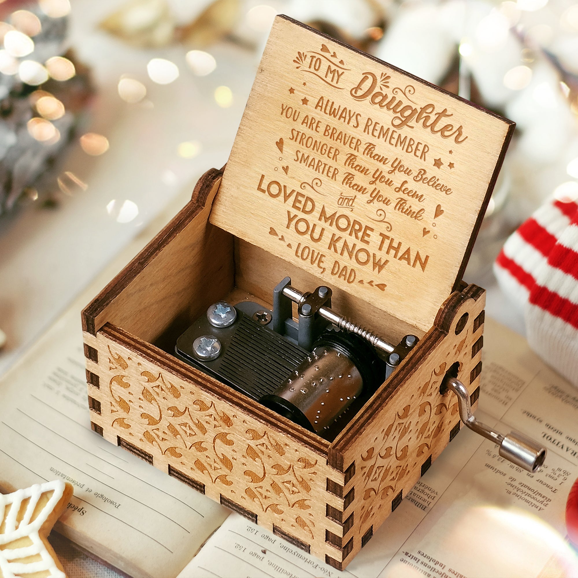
The distance from the camera to the engraved box lid is 11.5 in.
The distance from the camera to the pinned cylinder is 11.5 in.
The distance from the camera to the wooden side panel seen at x=408, y=421 is 11.2 in.
